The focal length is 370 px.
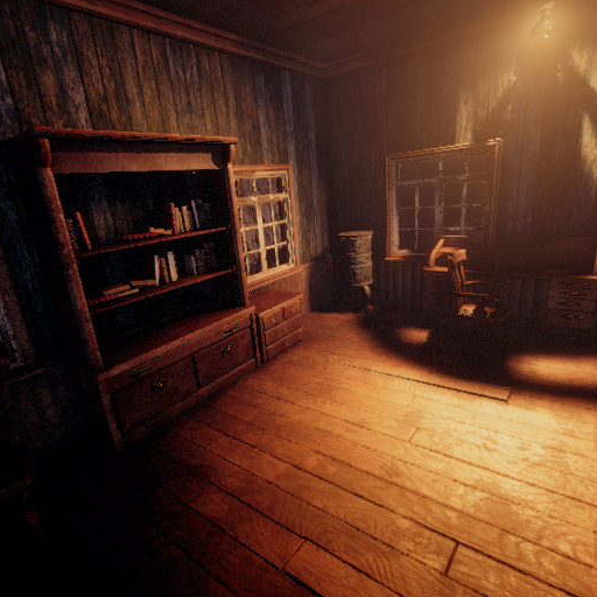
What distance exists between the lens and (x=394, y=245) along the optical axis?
632 cm

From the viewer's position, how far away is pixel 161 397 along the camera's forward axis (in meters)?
3.56

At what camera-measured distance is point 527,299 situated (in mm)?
5452

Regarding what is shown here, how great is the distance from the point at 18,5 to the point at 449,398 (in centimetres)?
502

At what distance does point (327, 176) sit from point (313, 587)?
19.8 feet

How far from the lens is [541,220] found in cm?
515

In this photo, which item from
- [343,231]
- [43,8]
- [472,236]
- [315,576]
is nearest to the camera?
[315,576]

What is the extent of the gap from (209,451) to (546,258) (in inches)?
190

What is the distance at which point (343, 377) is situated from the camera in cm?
430

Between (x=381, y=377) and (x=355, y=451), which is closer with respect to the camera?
(x=355, y=451)

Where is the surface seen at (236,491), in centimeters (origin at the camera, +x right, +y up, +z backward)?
(-47, -145, -273)

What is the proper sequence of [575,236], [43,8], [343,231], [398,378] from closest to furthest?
[43,8], [398,378], [575,236], [343,231]

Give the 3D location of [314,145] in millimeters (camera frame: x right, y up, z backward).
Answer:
(242, 2543, -6331)

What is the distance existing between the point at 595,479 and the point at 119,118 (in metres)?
4.94

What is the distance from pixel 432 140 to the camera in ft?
18.5

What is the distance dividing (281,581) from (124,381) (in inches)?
80.9

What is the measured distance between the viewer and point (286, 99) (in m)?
5.63

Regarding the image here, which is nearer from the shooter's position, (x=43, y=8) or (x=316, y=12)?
(x=43, y=8)

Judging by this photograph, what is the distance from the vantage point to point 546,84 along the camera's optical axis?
477 centimetres

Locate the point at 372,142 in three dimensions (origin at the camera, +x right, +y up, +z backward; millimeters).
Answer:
(1161, 2472, -6127)

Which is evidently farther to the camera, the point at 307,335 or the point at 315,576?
the point at 307,335

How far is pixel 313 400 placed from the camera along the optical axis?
12.7ft

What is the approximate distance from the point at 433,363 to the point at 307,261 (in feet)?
9.34
